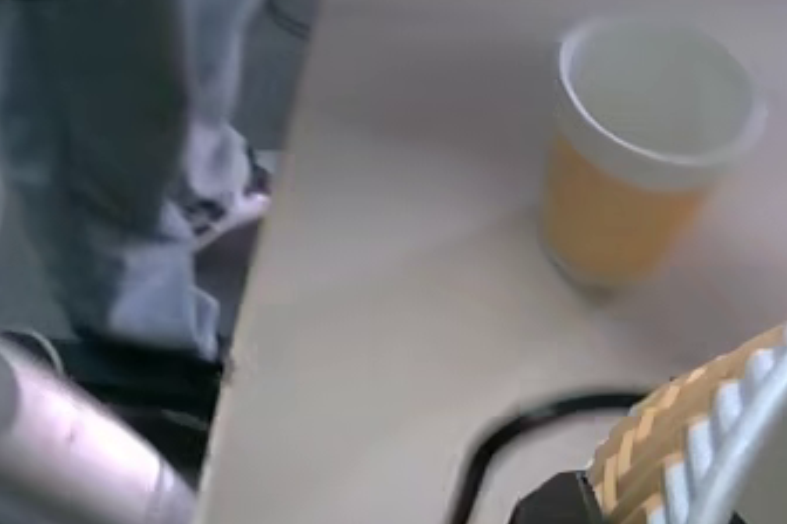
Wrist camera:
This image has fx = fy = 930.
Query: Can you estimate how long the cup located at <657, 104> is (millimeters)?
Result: 94 millimeters
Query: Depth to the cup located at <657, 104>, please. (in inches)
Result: 13.9 inches
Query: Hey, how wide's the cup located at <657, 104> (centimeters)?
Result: 6.2 centimeters
